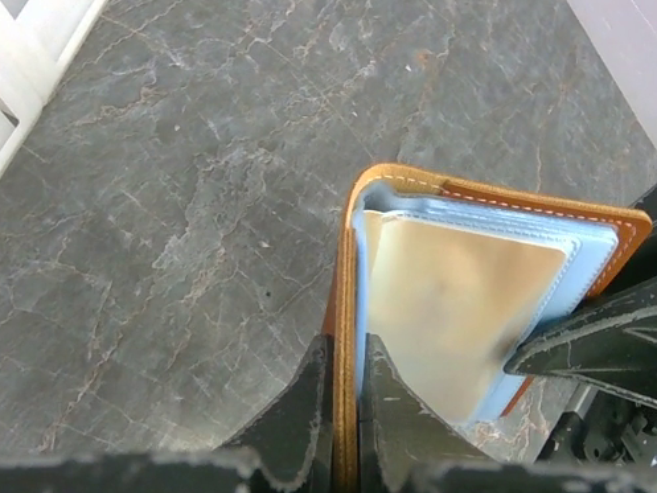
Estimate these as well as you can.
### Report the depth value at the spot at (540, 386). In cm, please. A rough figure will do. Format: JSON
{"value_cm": 39}

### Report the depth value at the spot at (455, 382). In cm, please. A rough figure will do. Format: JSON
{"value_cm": 18}

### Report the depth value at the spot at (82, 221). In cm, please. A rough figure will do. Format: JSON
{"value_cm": 26}

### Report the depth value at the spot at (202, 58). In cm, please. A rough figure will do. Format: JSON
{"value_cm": 33}

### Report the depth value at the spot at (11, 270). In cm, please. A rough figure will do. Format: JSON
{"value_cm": 24}

